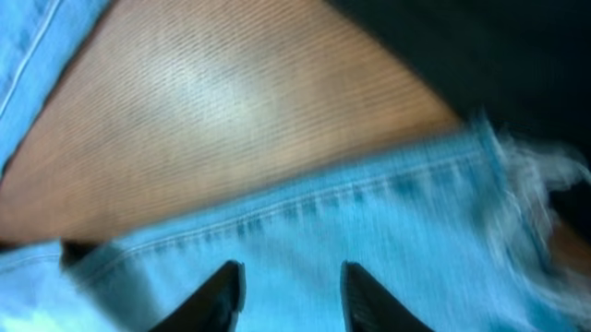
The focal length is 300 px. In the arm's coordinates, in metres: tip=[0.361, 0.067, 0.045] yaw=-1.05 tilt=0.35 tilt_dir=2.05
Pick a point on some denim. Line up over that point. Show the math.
Denim: pixel (391, 212)
Going straight down, the gripper lands at: (333, 193)
Gap right in the picture ≈ 0.026 m
Gap up in the picture ≈ -0.005 m
Picture right, in the arm's axes = (cos(yaw), sin(yaw)) = (cos(-1.05), sin(-1.05)) = (0.498, -0.867)
Picture up, in the arm's axes = (-sin(yaw), cos(yaw)) = (0.867, 0.498)
Move = gap right × picture right + gap up × picture up = 0.026 × (0.498, -0.867) + (-0.005) × (0.867, 0.498) = (0.009, -0.025) m
Target = tip + move = (0.361, 0.067) + (0.009, -0.025) = (0.370, 0.042) m
Distance to move = √(0.009² + (-0.025)²) = 0.027 m
Lined up before the move (within 0.02 m)? 0.027 ≥ 0.02, so no
